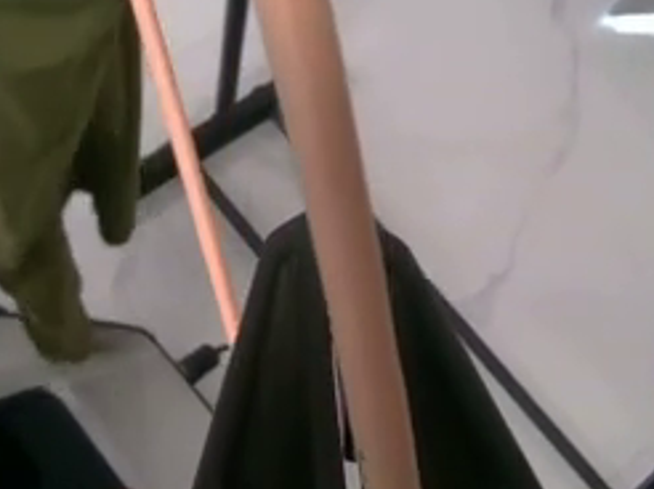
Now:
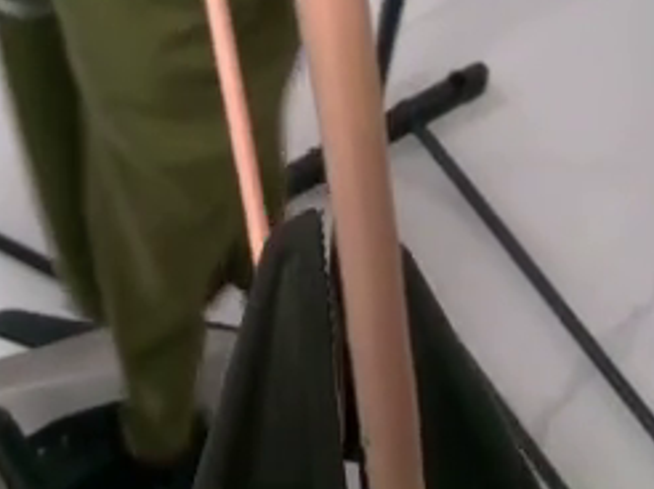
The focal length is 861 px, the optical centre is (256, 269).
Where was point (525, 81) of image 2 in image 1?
[377, 64]
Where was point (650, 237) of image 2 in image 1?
[500, 208]
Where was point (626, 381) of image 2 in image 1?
[486, 346]
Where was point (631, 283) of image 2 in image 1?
[485, 252]
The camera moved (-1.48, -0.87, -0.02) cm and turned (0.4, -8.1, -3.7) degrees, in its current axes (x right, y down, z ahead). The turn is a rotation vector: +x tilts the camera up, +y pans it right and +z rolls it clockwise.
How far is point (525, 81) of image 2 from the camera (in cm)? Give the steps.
Same point in image 1: (377, 64)
Lens distortion: small
With the camera's turn undone = (377, 64) rotated by (-0.4, 8.1, 3.7) degrees = (518, 76)
Shift in x = 518 − 525 = -7 px, too small to triangulate
Depth ≈ 124.2 cm
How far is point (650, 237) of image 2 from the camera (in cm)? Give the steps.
Same point in image 1: (500, 208)
Lens distortion: small
With the camera's turn undone = (500, 208) rotated by (-0.4, 8.1, 3.7) degrees = (641, 232)
Shift in x = 641 − 650 = -9 px, too small to triangulate
Depth ≈ 115.2 cm
